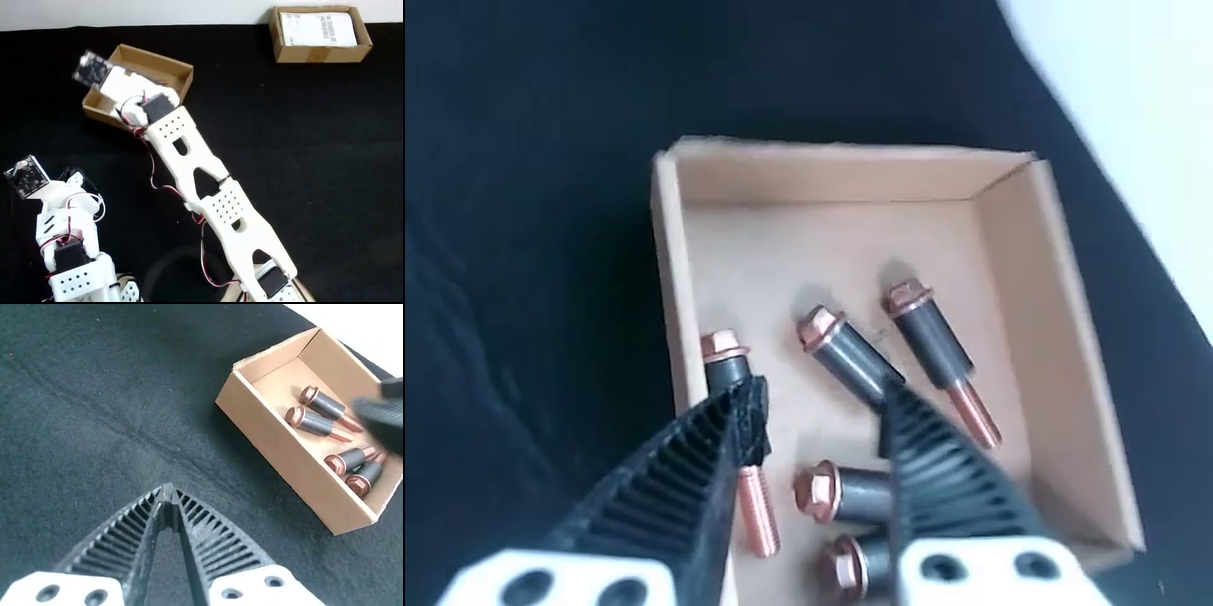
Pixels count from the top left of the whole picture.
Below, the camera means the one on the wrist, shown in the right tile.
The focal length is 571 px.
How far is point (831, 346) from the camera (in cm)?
22.1
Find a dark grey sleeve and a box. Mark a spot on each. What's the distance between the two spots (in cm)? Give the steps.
Dark grey sleeve: pixel (934, 338), depth ≈ 24.1 cm
Box: pixel (1064, 361), depth ≈ 24.0 cm
Difference across the image ≈ 5.4 cm
Depth difference = 24.1 − 24.0 = 0.1 cm
Distance = √(difference across the image² + depth difference²) = √(5.4² + 0.1²) = 5.4 cm
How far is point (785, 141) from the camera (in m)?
0.264
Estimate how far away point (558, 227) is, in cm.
21.9
